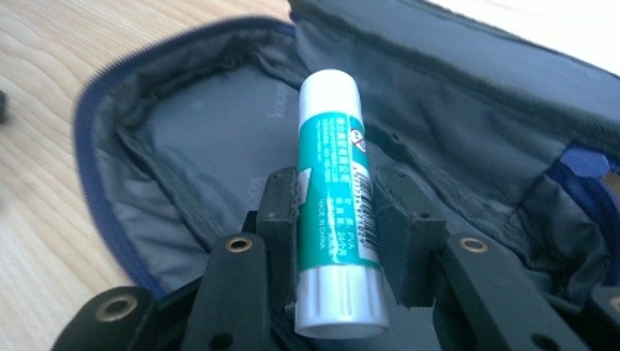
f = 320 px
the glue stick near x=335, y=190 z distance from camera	0.090 m.
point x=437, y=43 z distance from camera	0.161 m.
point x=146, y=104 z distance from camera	0.175 m.
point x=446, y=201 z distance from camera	0.141 m.
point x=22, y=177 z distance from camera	0.175 m.
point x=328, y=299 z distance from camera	0.075 m.
